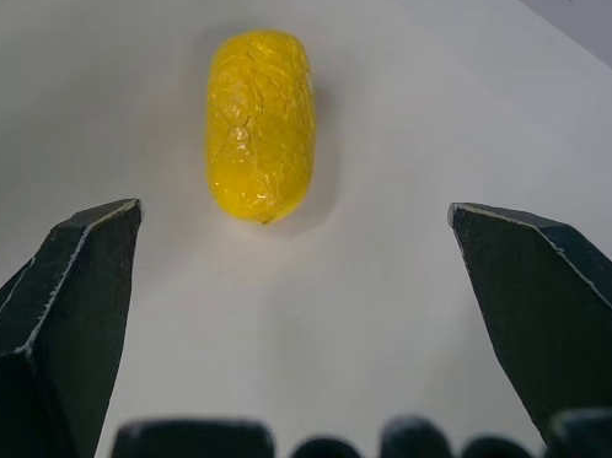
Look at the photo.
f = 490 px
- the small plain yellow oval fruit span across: 4.2 cm.
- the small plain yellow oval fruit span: 7.8 cm.
